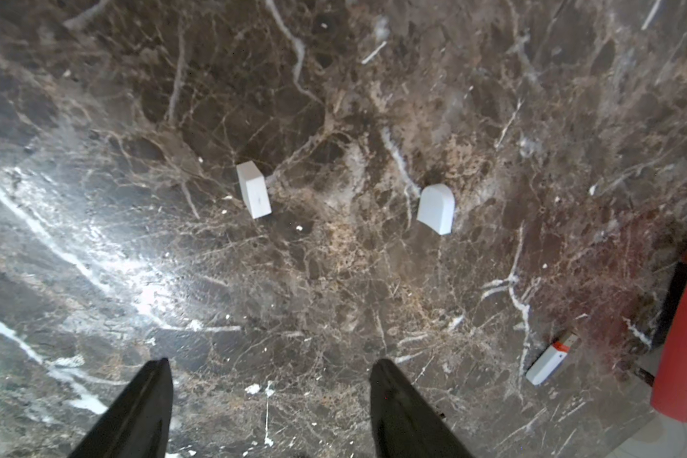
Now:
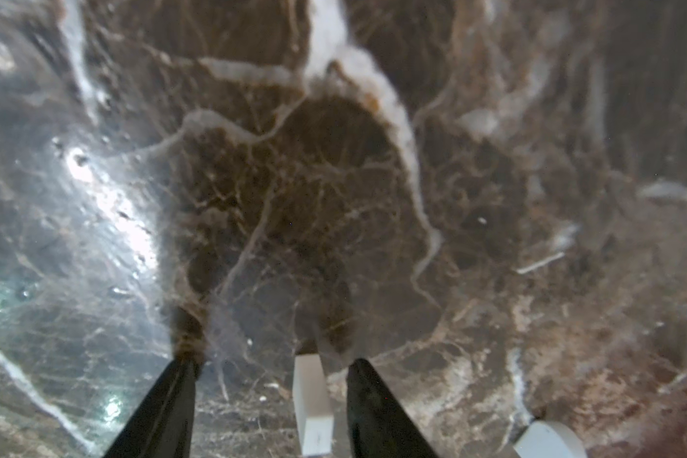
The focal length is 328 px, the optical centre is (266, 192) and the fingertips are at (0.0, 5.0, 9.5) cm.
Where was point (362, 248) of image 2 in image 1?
[254, 63]
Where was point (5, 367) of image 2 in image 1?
[27, 222]
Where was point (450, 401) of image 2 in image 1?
[357, 185]
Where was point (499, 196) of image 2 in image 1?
[328, 5]
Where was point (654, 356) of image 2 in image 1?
[479, 116]
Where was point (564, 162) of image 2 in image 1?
out of view
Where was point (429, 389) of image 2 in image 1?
[339, 178]
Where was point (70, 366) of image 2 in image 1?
[76, 211]
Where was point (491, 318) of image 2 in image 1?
[359, 104]
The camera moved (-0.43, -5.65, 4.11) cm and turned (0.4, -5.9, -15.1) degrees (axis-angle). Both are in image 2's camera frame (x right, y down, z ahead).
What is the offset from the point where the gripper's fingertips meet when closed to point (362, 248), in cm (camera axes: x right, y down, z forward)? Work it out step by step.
Same point in image 1: (254, 63)
Lens distortion: small, but non-square pixels can throw off triangulation
Depth ≈ 8.3 cm
Right of the camera = (x − centre x) × depth ÷ focal length = (362 − 266) × 8.3 ÷ 328 = 2.4 cm
Down from the camera = (y − centre y) × depth ÷ focal length = (248 − 192) × 8.3 ÷ 328 = 1.4 cm
From the fingertips = (right, down, depth) − fingertips = (2.4, 1.4, 8.3) − (0.0, 5.0, 9.5) = (2.4, -3.6, -1.2) cm
Between the fingers? no
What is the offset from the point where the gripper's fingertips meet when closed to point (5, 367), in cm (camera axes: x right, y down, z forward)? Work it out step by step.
Same point in image 1: (27, 222)
Lens distortion: small
Corrected for the turn = (27, 222) rotated by (-0.4, 5.9, 15.1) degrees = (75, 167)
Disparity in y = 167 − 367 = -200 px
Pixels from centre = 167 − 192 = -25 px
Depth = (focal length × move down − pixels from centre × move ahead) ÷ disparity = (328 × (-5.65) − (-25) × 4.11) ÷ (-200) = (-1853.2 − (-102.75)) ÷ (-200) = -1750.45 ÷ (-200) = 8.8 cm
Right of the camera ≈ -7.0 cm
Down from the camera ≈ 4.4 cm
From the fingertips = (right, down, depth) − fingertips = (-7.0, 4.4, 8.8) − (0.0, 5.0, 9.5) = (-7.0, -0.6, -0.7) cm
Between the fingers? no
